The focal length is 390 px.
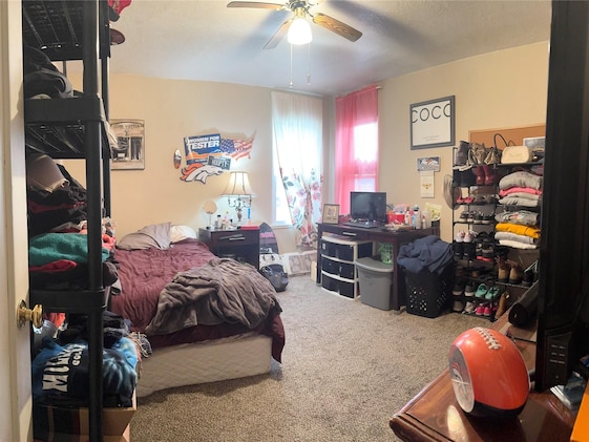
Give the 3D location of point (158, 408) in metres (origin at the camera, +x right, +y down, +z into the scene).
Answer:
(-0.73, 1.00, 2.14)

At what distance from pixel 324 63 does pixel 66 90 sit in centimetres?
349

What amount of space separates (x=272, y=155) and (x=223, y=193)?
877 mm

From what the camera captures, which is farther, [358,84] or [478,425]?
[358,84]

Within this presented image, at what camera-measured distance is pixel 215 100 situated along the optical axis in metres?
4.80

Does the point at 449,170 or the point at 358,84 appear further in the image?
the point at 358,84

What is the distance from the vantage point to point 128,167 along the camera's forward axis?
4440 millimetres

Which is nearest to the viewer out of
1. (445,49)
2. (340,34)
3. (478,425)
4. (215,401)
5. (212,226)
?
(478,425)

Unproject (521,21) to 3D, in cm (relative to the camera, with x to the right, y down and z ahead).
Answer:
(170, -149, 288)

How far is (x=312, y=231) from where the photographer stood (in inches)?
211

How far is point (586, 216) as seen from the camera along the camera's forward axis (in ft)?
2.22

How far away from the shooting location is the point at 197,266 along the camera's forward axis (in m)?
3.04

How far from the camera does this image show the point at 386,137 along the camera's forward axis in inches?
183

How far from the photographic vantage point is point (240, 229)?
14.9 feet

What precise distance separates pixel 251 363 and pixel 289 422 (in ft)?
1.75

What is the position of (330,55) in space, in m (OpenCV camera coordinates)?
(0.34, -1.59, 3.77)

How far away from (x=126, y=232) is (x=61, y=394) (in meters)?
3.74

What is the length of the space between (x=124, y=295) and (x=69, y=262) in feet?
4.88

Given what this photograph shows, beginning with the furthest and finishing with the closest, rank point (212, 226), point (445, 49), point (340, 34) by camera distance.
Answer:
point (212, 226), point (445, 49), point (340, 34)

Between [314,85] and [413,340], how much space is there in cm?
329

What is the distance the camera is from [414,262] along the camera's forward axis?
138 inches

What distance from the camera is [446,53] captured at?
3638 millimetres
